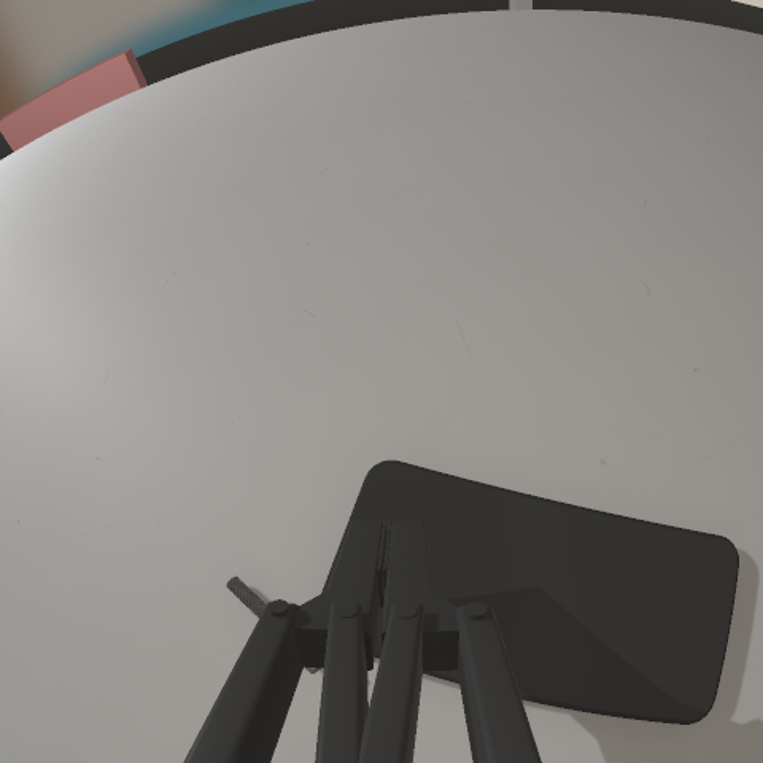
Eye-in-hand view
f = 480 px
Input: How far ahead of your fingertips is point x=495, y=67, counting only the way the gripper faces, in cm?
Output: 27.7 centimetres.
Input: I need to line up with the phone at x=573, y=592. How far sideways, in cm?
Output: Right 5.9 centimetres.
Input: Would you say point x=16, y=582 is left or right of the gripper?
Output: Left.
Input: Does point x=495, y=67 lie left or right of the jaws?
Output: Right.
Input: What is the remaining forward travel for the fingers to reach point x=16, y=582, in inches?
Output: 0.4 inches.
